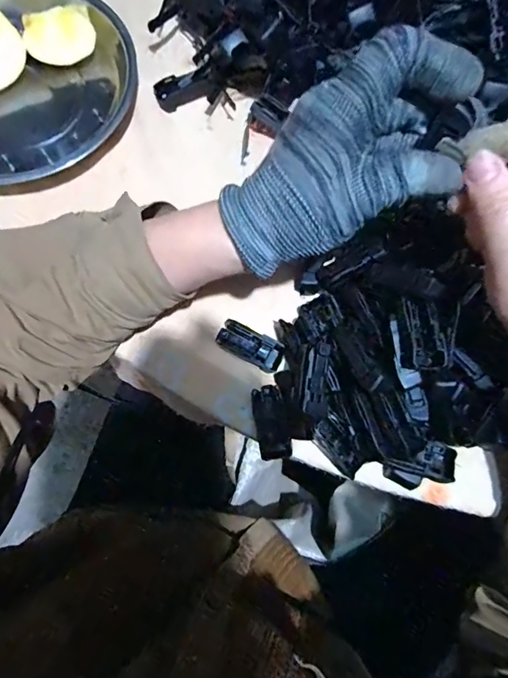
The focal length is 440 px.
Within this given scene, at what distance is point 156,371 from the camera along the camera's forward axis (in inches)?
11.95

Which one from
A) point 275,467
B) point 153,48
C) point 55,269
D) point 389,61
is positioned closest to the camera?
point 389,61

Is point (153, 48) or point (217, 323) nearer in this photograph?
point (217, 323)

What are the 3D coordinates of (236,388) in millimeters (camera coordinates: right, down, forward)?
(-12, 34, 301)

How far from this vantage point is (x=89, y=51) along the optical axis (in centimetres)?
36.0

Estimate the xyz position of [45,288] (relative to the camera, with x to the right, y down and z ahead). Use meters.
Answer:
(-0.115, -0.028, 0.243)

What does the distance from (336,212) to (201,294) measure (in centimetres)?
13.9

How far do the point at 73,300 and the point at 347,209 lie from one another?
0.156 meters

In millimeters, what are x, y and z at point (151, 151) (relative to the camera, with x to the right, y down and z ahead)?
(-83, -151, 355)

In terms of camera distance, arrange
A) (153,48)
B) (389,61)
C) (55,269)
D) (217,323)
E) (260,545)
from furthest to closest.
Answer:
(260,545) > (153,48) > (217,323) > (55,269) > (389,61)

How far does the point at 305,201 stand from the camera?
0.204 meters

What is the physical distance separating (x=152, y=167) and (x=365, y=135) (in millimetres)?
207

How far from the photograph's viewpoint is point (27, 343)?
249 millimetres

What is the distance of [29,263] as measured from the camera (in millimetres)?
243

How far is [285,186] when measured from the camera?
20.5 cm

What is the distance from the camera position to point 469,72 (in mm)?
193

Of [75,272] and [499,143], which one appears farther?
[75,272]

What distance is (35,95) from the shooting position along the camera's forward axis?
0.389 metres

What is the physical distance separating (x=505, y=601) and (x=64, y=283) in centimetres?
33.1

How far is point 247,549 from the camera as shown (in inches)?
17.59

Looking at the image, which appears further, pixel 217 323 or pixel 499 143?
pixel 217 323

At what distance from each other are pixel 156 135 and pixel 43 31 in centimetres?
12.2

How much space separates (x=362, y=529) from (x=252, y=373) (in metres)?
0.335
